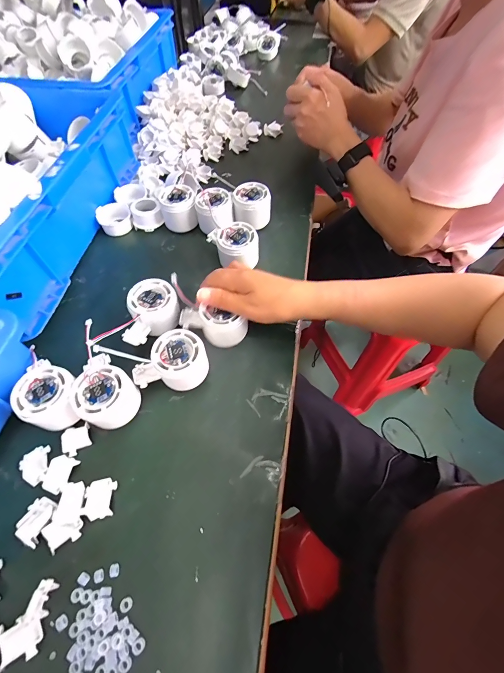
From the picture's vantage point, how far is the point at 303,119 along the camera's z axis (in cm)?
50.0

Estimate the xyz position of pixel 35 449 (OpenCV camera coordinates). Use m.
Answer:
(-0.233, 0.121, 0.324)

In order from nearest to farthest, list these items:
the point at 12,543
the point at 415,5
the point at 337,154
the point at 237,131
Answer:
the point at 12,543, the point at 337,154, the point at 237,131, the point at 415,5

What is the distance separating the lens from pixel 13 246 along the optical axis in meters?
0.345

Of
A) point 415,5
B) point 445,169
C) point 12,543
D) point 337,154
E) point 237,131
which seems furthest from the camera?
point 415,5

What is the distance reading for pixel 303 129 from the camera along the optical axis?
0.506 m

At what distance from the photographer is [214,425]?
33.9 cm

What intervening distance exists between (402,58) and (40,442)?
1424mm

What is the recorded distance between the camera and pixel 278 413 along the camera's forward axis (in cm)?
34.3

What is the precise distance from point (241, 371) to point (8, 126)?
19.81 inches

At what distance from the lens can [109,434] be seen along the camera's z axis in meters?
0.337

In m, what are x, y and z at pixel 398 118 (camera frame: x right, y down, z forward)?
(0.286, -0.424, 0.588)

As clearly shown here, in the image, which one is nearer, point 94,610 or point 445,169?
point 94,610

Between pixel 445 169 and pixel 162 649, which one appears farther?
pixel 445 169

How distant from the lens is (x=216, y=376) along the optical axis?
1.215ft

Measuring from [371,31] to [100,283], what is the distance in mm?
1064

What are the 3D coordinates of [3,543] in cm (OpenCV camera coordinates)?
(-23.3, 19.3, 28.3)

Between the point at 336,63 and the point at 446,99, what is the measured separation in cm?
110.2

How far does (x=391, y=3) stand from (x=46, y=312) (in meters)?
1.182

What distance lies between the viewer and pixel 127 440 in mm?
333

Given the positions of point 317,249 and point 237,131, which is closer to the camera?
point 237,131

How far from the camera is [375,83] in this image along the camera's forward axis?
1.128 m

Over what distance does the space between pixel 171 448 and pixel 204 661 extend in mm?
172
